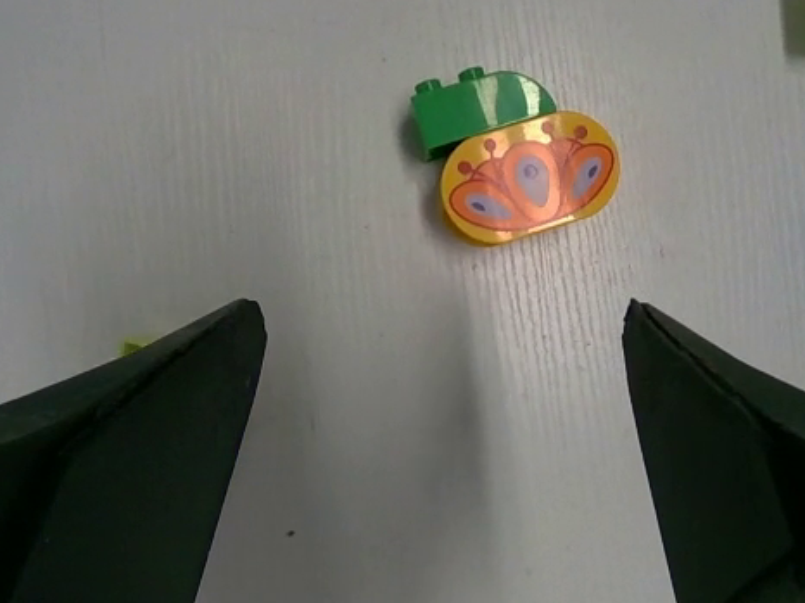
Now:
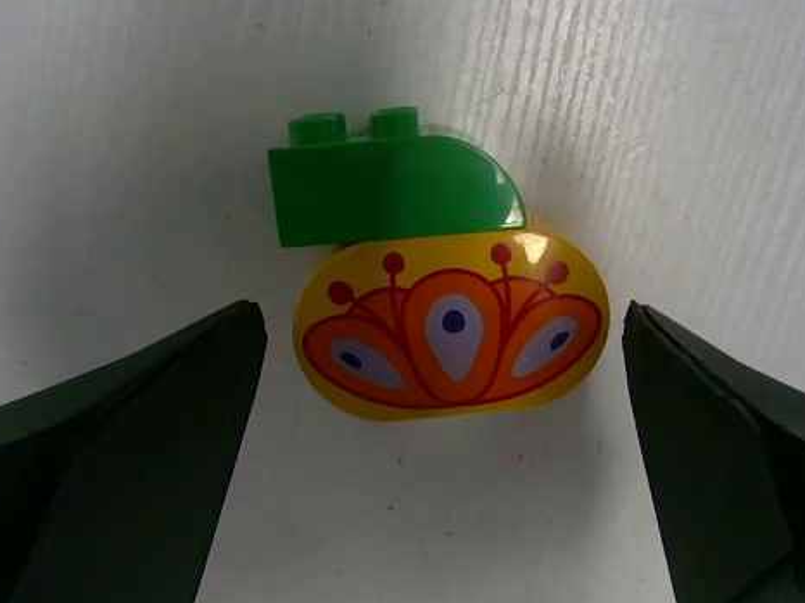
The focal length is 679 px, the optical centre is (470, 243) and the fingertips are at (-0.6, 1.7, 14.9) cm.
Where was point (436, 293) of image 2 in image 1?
[517, 156]
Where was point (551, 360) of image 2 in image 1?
[591, 184]
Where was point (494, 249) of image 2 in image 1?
[543, 126]
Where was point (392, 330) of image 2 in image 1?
[498, 184]
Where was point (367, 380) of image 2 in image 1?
[490, 217]
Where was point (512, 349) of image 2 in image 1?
[567, 182]
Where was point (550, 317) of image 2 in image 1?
[584, 158]
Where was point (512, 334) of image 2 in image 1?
[565, 173]
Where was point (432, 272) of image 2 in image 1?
[512, 145]
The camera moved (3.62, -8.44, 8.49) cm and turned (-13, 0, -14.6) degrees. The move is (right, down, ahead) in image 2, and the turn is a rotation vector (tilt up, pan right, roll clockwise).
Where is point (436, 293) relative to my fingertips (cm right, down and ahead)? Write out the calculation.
Match in image 1: (517, 156)
Lens distortion: small
Corrected for the turn = (517, 156) rotated by (13, 0, 14.6) degrees = (561, 10)
Parallax in y = 10 - 293 = -283 px
Pixels from centre = 10 - 243 = -233 px
Depth = (focal length · move down - pixels from centre · move ahead) / parallax = (679 · (-8.44) - (-233) · 8.49) / (-283) = (-5730.76 - (-1978.17)) / (-283) = -3752.59 / (-283) = 13.3 cm
Right of the camera = (x - centre x) · depth / focal length = (436 - 470) · 13.3 / 679 = -0.7 cm
Down from the camera = (y - centre y) · depth / focal length = (293 - 243) · 13.3 / 679 = 1.0 cm
From the fingertips = (right, down, depth) - fingertips = (-0.7, 1.0, 13.3) - (-0.6, 1.7, 14.9) = (-0.1, -0.7, -1.6) cm
Would closing now pinch that exact spot? maybe
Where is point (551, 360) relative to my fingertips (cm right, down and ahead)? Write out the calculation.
Match in image 1: (591, 184)
Lens distortion: small
Corrected for the turn = (591, 184) rotated by (13, 0, 14.6) degrees = (628, 59)
Parallax in y = 59 - 360 = -301 px
Pixels from centre = 59 - 243 = -184 px
Depth = (focal length · move down - pixels from centre · move ahead) / parallax = (679 · (-8.44) - (-184) · 8.49) / (-301) = (-5730.76 - (-1562.16)) / (-301) = -4168.6 / (-301) = 13.8 cm
Right of the camera = (x - centre x) · depth / focal length = (551 - 470) · 13.8 / 679 = 1.6 cm
Down from the camera = (y - centre y) · depth / focal length = (360 - 243) · 13.8 / 679 = 2.4 cm
From the fingertips = (right, down, depth) - fingertips = (1.6, 2.4, 13.8) - (-0.6, 1.7, 14.9) = (2.2, 0.7, -1.1) cm
Would closing now pinch that exact spot? maybe
